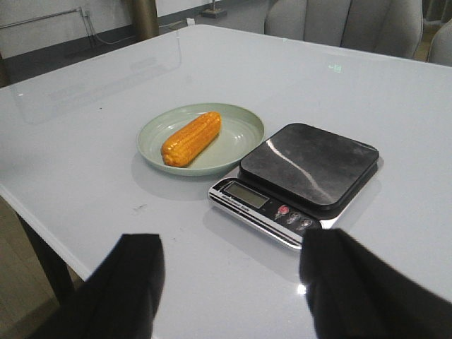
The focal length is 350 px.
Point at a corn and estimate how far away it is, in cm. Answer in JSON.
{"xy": [187, 143], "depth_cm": 49.2}
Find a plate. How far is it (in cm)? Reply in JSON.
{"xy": [241, 134], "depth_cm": 56.6}
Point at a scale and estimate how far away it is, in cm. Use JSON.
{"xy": [294, 185], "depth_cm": 40.7}
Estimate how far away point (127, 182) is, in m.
0.495
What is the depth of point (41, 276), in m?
1.359
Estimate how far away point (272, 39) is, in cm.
98.9
